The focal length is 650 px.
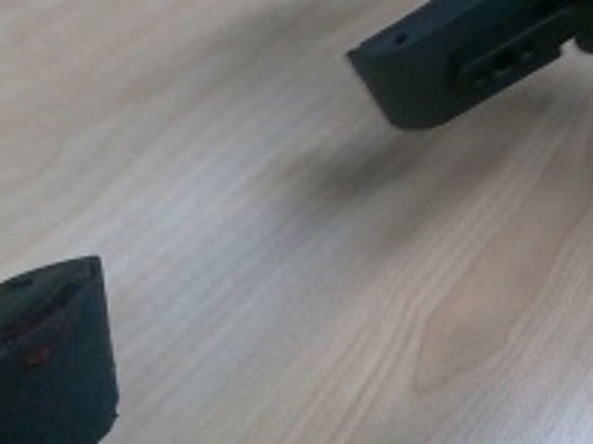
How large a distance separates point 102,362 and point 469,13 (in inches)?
3.59

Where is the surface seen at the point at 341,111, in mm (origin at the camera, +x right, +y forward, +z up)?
(17, 240, 40)

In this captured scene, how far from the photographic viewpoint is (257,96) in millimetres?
238

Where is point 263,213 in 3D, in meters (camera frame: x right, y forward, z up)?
(-0.010, 0.207, 0.003)

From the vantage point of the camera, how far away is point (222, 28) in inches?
10.15

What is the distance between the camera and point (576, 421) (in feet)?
0.58

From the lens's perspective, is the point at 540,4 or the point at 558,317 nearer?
the point at 540,4

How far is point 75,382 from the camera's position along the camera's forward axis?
0.07 meters

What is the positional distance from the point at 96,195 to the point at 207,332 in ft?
0.19

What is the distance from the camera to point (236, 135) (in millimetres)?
226

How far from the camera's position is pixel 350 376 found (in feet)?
0.58

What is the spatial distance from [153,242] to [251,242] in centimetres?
2.8

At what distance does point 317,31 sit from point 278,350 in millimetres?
143

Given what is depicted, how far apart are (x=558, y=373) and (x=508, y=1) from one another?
0.11 m

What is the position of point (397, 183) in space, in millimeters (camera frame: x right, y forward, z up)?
(35, 223, 13)

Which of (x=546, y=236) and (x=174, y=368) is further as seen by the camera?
(x=546, y=236)

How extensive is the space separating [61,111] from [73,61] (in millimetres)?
24

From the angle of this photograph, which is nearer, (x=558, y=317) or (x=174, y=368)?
(x=174, y=368)

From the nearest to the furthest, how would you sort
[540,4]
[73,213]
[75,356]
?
[75,356] → [540,4] → [73,213]

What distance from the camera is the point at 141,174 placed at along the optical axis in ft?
0.69

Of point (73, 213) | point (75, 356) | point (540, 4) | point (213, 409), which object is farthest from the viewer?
point (73, 213)

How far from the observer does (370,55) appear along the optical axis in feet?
0.42

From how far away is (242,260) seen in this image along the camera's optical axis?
0.20 meters
